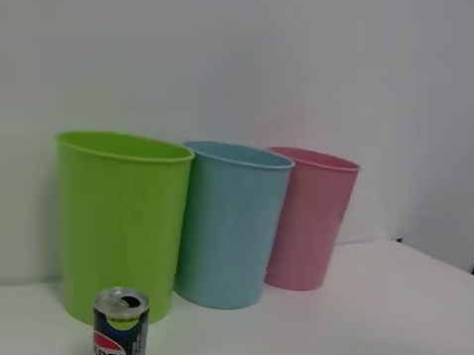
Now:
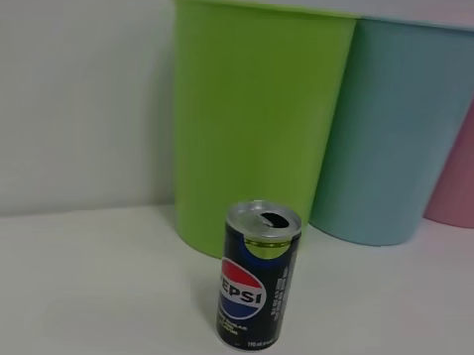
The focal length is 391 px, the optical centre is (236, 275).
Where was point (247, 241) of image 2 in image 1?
[109, 318]
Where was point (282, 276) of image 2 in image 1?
[135, 340]
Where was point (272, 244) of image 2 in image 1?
[127, 319]
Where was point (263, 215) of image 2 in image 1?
[122, 298]
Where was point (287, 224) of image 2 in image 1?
[139, 304]
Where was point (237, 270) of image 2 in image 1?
[103, 339]
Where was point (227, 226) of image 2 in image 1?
[94, 309]
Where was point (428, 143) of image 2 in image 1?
[252, 235]
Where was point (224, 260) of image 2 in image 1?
[94, 332]
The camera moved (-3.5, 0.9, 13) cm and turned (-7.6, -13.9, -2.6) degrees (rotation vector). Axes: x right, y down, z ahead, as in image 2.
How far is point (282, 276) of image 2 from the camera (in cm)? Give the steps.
Same point in image 1: (135, 340)
Lens distortion: small
Corrected for the turn = (135, 340) rotated by (7.6, 13.9, 2.6) degrees = (231, 284)
Shift in x = 231 - 282 = -51 px
Pixels from centre = 231 - 236 = -5 px
Depth = (focal length · move right - pixels from centre · move ahead) / shift = (391 · (-3.5) - (-5) · 13) / (-51) = (-1368.5 - (-65)) / (-51) = -1303.5 / (-51) = 25.6 cm
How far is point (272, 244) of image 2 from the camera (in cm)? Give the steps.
Same point in image 1: (127, 319)
Lens distortion: small
Corrected for the turn = (127, 319) rotated by (7.6, 13.9, 2.6) degrees = (224, 263)
Shift in x = 224 - 272 = -48 px
Pixels from centre = 224 - 236 = -12 px
Depth = (focal length · move right - pixels from centre · move ahead) / shift = (391 · (-3.5) - (-12) · 13) / (-48) = (-1368.5 - (-156)) / (-48) = -1212.5 / (-48) = 25.3 cm
